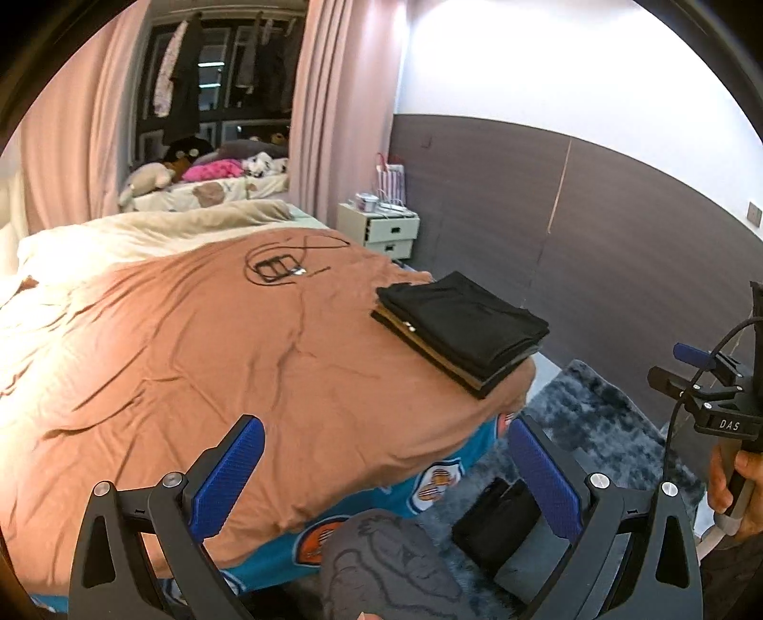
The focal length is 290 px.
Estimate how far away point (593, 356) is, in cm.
115.0
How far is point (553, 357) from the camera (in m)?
1.337
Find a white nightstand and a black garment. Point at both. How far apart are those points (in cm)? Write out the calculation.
White nightstand: pixel (385, 233), depth: about 170.0 cm
Black garment: pixel (472, 328), depth: about 58.3 cm
Difference across the image: about 59.6 cm
Depth difference = 170.0 - 58.3 = 111.7 cm
Total distance = sqrt(difference across the image^2 + depth difference^2) = sqrt(59.6^2 + 111.7^2) = 126.6 cm
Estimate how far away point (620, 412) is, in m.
1.019
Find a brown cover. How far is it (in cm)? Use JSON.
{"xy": [139, 338], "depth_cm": 53.5}
